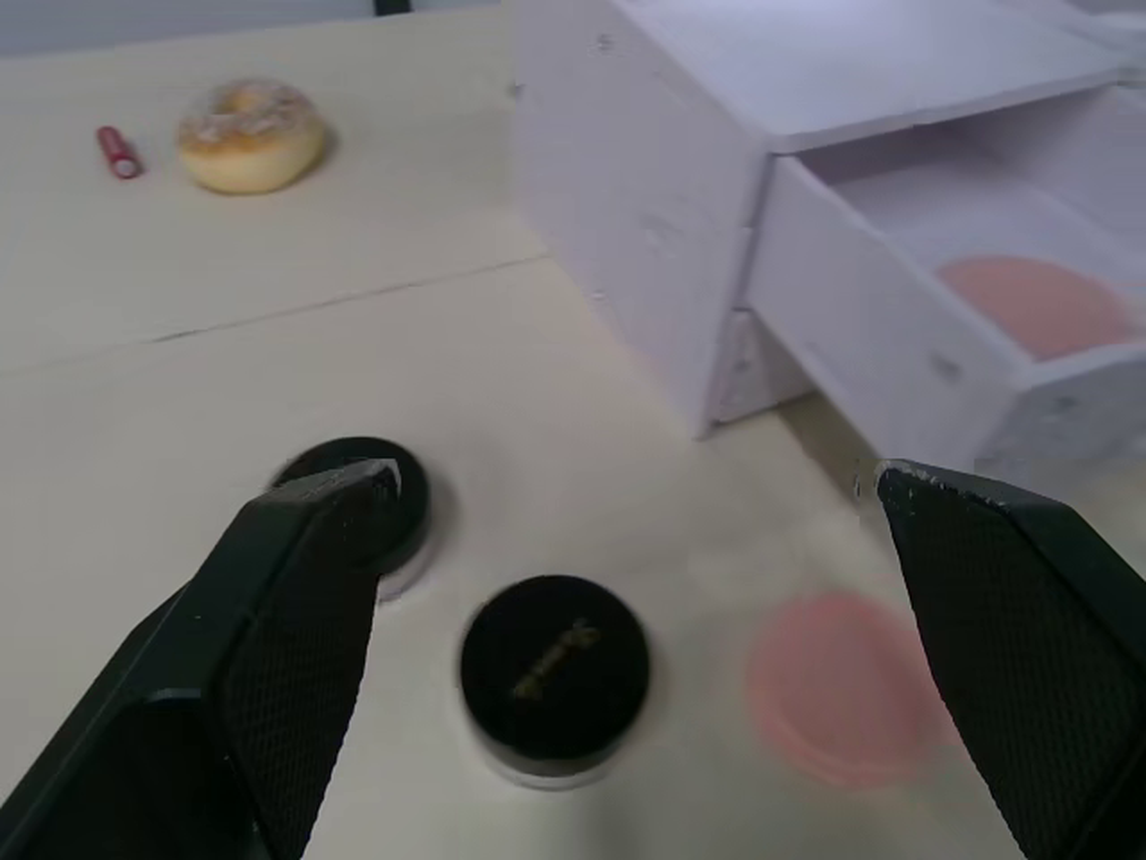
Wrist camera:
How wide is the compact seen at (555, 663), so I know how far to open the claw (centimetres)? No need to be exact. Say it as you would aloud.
five centimetres
